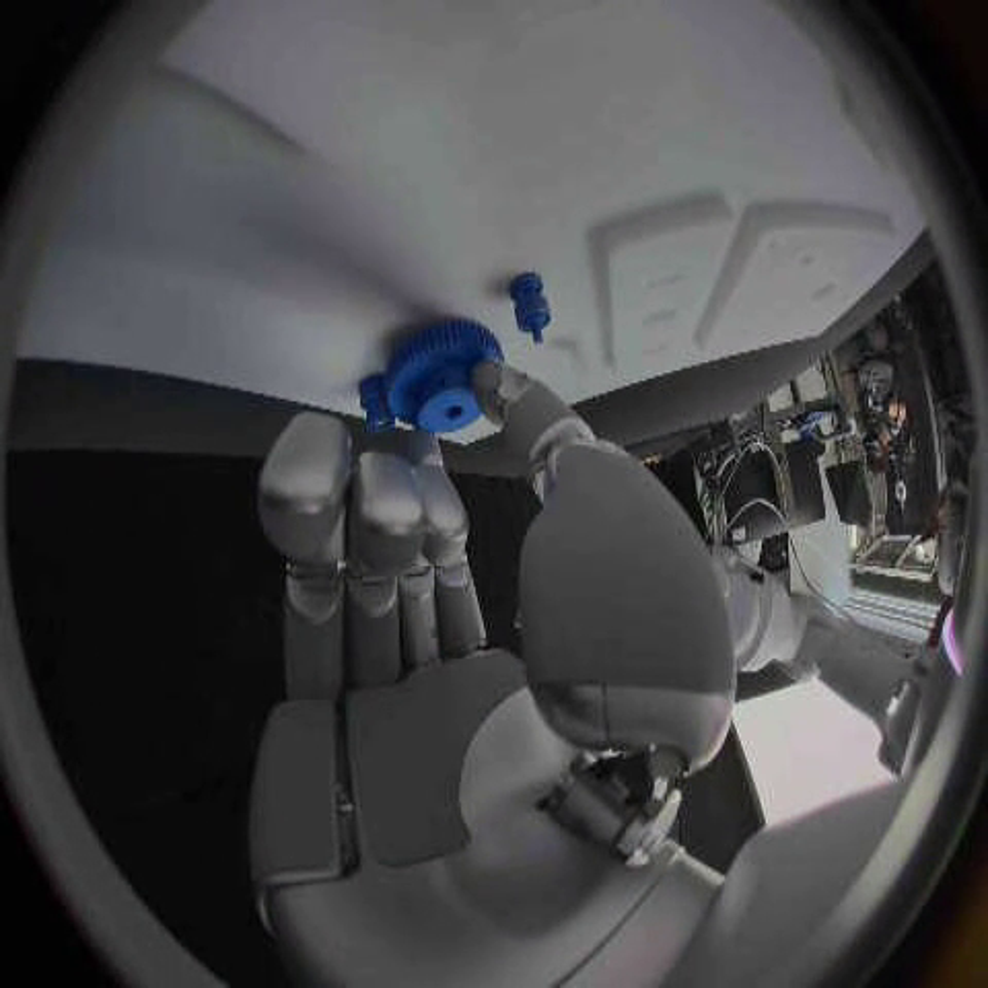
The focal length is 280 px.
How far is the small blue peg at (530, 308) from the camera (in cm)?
9.3
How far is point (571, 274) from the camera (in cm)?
9.7
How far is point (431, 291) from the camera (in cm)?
9.5
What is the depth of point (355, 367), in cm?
12.7
